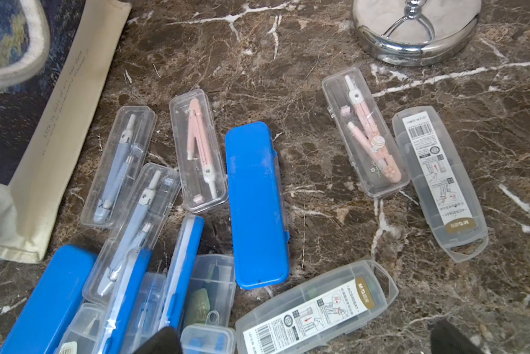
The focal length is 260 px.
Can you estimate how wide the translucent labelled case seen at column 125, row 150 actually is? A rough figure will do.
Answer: roughly 5 centimetres
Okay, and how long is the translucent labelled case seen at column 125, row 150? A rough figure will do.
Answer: roughly 14 centimetres
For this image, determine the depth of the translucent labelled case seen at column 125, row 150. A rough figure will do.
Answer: roughly 30 centimetres
